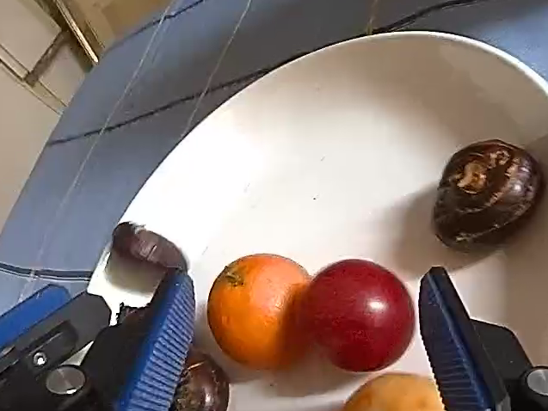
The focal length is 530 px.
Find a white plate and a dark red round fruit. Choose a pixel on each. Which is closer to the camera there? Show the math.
White plate: pixel (321, 162), depth: about 26.9 cm
Dark red round fruit: pixel (354, 306), depth: about 16.1 cm
Depths: 16.1 < 26.9
Answer: dark red round fruit
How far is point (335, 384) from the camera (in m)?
0.18
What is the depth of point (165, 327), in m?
0.10
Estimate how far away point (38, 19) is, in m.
1.40
